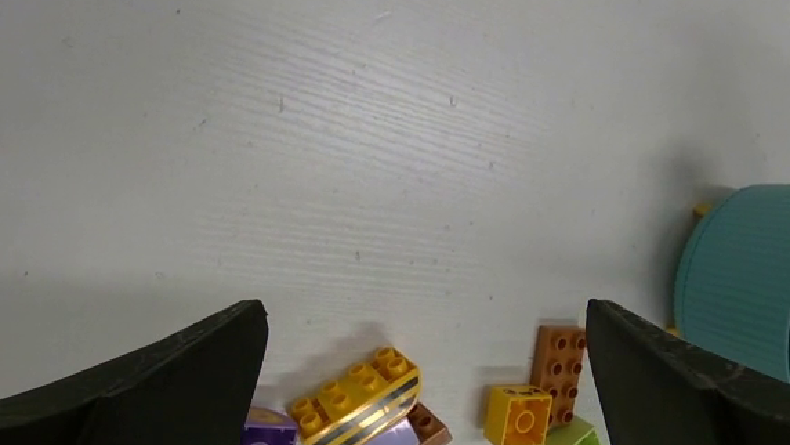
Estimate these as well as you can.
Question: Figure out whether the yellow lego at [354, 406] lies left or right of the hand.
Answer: left

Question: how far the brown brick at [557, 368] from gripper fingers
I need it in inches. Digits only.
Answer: 8.1

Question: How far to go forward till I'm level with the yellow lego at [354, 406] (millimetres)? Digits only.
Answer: 21

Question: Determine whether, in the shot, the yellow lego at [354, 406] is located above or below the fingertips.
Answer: below

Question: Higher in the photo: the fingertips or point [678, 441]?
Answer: the fingertips

